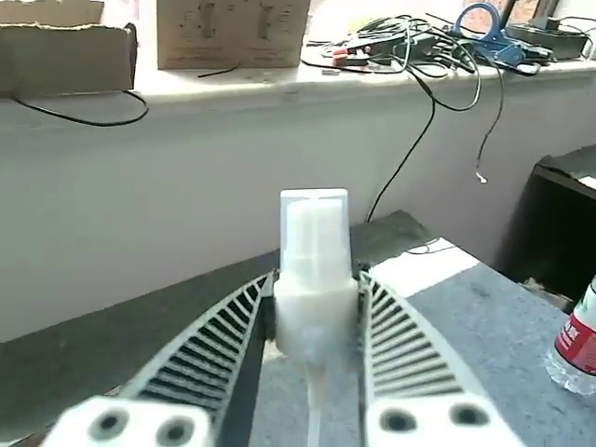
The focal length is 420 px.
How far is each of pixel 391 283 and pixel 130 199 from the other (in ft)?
1.284

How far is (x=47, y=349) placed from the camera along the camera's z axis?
45.5cm

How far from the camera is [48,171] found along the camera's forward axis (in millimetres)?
400

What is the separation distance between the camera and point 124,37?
33.3 cm

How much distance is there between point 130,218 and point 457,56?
0.613 metres

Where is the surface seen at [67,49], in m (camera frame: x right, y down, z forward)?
(-0.178, -0.134, 0.327)

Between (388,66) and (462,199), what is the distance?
45.4cm

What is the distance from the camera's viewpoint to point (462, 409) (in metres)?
0.077

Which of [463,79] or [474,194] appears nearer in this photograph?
[463,79]

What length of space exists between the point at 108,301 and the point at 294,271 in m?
0.450

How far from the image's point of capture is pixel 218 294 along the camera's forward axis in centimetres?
56.7

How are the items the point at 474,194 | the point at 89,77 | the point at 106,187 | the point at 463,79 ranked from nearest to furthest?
1. the point at 89,77
2. the point at 106,187
3. the point at 463,79
4. the point at 474,194

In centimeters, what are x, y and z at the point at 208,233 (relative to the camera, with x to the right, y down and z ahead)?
(-11.8, 1.4, 55.3)

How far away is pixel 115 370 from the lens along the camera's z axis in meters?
0.444

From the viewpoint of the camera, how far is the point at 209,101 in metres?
0.444

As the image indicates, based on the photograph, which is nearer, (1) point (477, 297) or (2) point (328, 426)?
(2) point (328, 426)

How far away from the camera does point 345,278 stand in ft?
0.407
